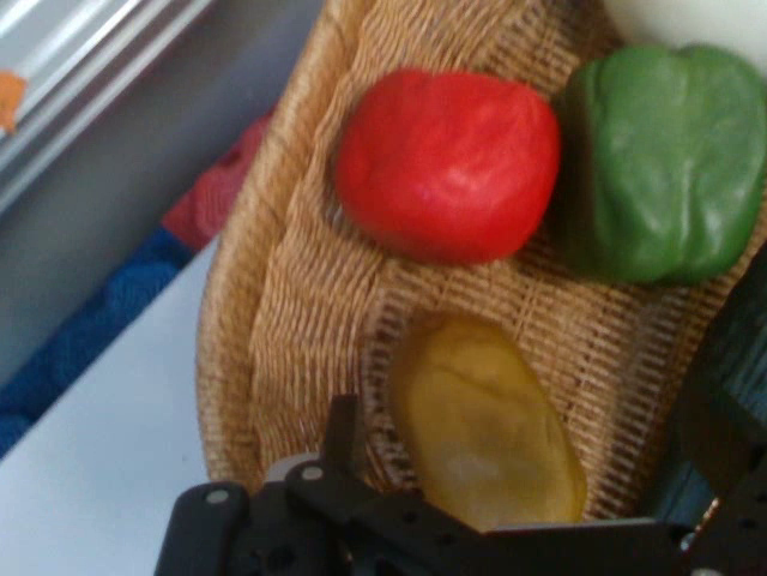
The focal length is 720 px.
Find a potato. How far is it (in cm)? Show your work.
Pixel: (487, 420)
Edges: (409, 457), (549, 400)
Apparent span = sqrt((549 - 409)^2 + (457 - 400)^2) = 151 px
Real span ≈ 4.6 cm
Depth = focal length * real span / apparent span = 720 * 4.6 / 151 = 21.9 cm
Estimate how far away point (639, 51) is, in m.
0.237
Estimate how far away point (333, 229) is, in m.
0.274
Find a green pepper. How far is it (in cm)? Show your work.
Pixel: (665, 162)
Edges: (653, 282), (662, 45)
Apparent span = sqrt((662 - 653)^2 + (282 - 45)^2) = 237 px
Real span ≈ 7.7 cm
Depth = focal length * real span / apparent span = 720 * 7.7 / 237 = 23.4 cm
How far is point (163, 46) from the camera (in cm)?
43.9
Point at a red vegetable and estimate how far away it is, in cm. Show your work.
Pixel: (446, 162)
Edges: (340, 144), (551, 189)
Apparent span = sqrt((551 - 340)^2 + (189 - 144)^2) = 216 px
Real span ≈ 7.4 cm
Depth = focal length * real span / apparent span = 720 * 7.4 / 216 = 24.7 cm
